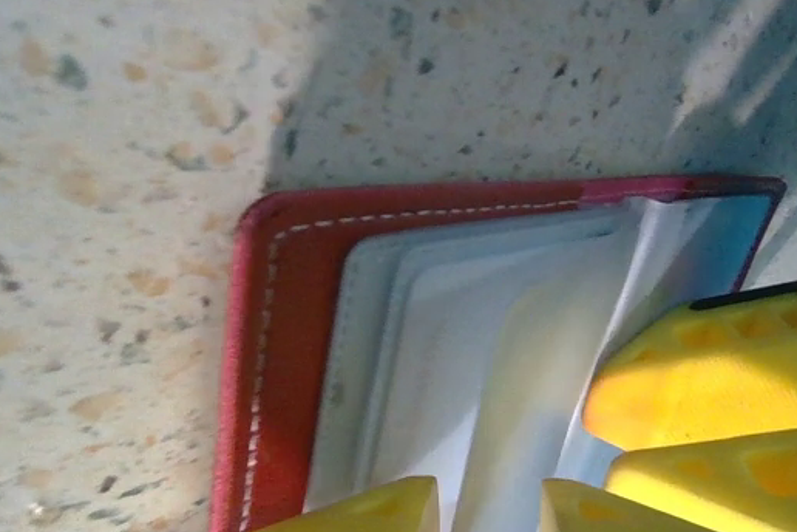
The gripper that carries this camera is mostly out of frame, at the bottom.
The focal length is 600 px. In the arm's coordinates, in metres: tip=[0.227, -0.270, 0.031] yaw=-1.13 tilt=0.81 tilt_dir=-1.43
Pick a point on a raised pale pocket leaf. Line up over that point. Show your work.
Raised pale pocket leaf: at (519, 384)
Going straight down, the gripper lands at: (420, 447)
Error right in the picture ≈ 0.025 m
Error up in the picture ≈ -0.004 m
Picture right, in the arm's axes = (cos(yaw), sin(yaw)) = (cos(-1.13), sin(-1.13)) = (0.427, -0.904)
Picture up, in the arm's axes = (-sin(yaw), cos(yaw)) = (0.904, 0.427)
Move = error right × picture right + error up × picture up = 0.025 × (0.427, -0.904) + (-0.004) × (0.904, 0.427) = (0.007, -0.024) m
Target = tip + move = (0.227, -0.270) + (0.007, -0.024) = (0.234, -0.294) m
Length of the move = √(0.007² + (-0.024)²) = 0.025 m
Lined up before moving (within 0.02 m)? 0.025 ≥ 0.02, so no
